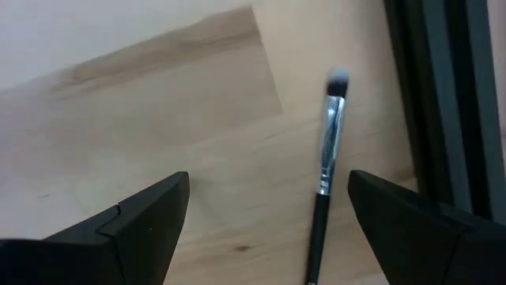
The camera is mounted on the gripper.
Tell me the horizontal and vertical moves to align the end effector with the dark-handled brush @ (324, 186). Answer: Right 2.2 centimetres, down 0.4 centimetres.
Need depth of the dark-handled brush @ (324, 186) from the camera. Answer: 11.5 centimetres.
